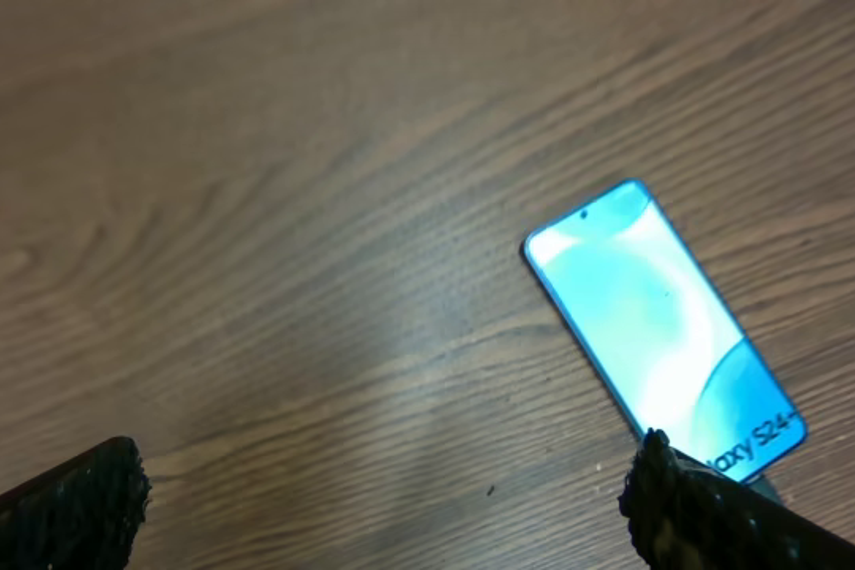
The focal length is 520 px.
gripper approach distance the phone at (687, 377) - 0.138 meters
the phone left or right of hand - right
